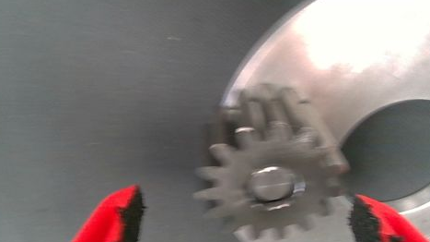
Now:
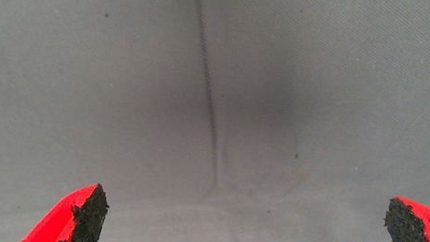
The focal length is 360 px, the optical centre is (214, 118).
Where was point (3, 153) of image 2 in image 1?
out of view
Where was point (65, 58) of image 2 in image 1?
out of view
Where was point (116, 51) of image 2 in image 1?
out of view
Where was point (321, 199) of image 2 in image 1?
out of view
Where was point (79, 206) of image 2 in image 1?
on the gripper
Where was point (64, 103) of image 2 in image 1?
out of view
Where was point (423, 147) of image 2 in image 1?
out of view
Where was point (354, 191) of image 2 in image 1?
out of view
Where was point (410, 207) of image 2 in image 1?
on the gripper
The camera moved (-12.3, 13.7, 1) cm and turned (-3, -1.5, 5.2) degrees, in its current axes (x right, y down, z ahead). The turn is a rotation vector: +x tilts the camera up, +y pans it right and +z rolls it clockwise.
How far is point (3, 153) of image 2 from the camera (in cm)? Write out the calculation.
Match in image 1: out of view, so can't triangulate
Estimated depth ≈ 20.3 cm
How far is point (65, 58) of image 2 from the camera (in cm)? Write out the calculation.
Match in image 1: out of view, so can't triangulate
Estimated depth ≈ 17.7 cm
